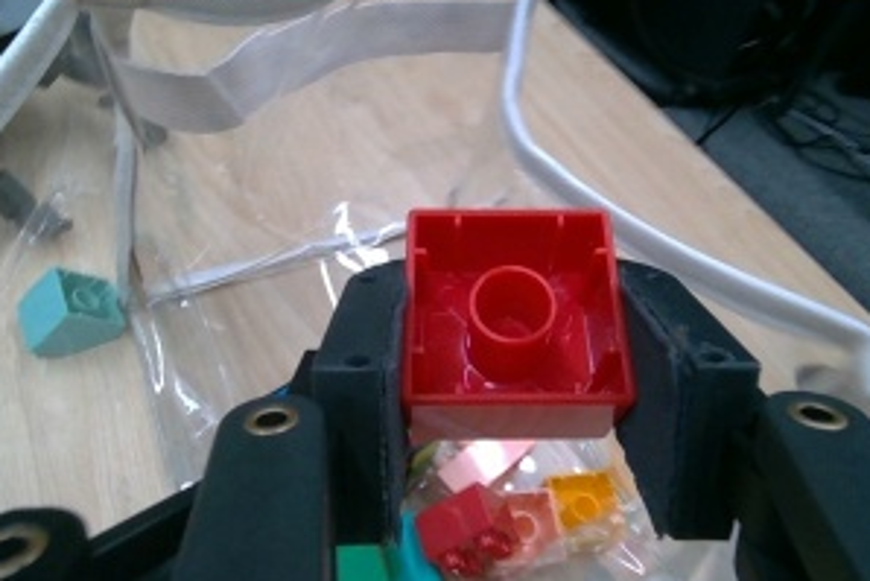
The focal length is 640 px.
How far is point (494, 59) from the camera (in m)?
0.54
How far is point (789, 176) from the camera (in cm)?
169.4
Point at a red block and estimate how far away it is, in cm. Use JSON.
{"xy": [518, 360], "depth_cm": 9.1}
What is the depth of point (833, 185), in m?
1.71
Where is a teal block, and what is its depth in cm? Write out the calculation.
Pixel: (71, 316)
Edges: (59, 271), (79, 353)
Size in pixels = √((79 − 59)² + (353 − 271)²) = 84 px
Physical size ≈ 4.0 cm
Depth = focal length × physical size ÷ size in pixels = 640 × 4.0 ÷ 84 = 30.5 cm
